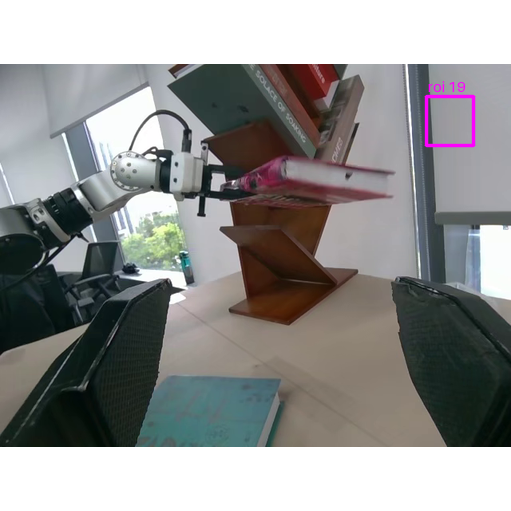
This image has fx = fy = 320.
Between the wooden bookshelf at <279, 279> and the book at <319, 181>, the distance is 50 cm.
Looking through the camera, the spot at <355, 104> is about 63 cm away.
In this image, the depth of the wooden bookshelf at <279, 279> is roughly 78 cm.
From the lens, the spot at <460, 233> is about 81 cm away.
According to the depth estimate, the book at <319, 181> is 30 cm from the camera.
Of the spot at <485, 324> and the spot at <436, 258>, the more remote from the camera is the spot at <436, 258>.
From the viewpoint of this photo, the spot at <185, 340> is 59 cm away.
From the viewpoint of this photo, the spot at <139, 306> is 8 cm away.
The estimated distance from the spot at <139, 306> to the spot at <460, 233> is 93 cm.
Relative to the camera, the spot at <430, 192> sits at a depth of 79 cm.
